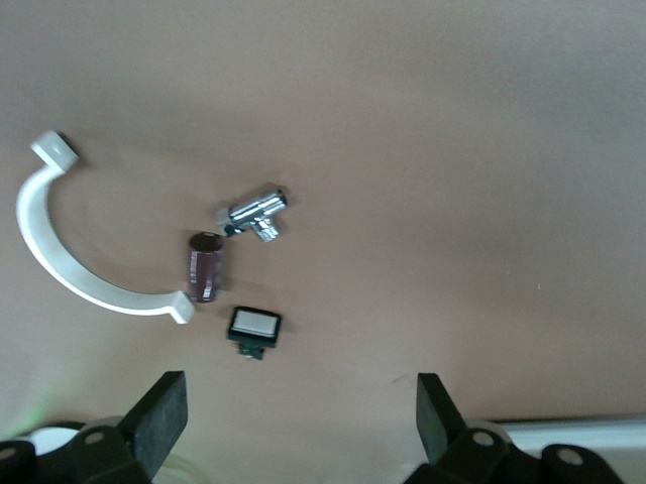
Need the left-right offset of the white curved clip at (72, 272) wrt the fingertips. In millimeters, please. Left 234 millimeters
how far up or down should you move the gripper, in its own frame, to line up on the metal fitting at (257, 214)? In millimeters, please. Up 74 millimeters
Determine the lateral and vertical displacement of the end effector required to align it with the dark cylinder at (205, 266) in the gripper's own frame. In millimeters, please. Left 96 millimeters, up 29 millimeters
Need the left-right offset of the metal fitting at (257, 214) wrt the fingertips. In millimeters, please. Left 45 millimeters
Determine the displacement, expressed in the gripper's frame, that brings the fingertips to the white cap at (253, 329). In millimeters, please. Left 61 millimeters, down 38 millimeters, forward 216 millimeters
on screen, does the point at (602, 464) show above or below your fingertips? Below
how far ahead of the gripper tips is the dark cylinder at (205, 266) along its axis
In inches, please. 7.1 inches
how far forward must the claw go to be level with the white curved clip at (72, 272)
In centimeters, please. 21.1 centimeters
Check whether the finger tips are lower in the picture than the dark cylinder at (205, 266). Yes
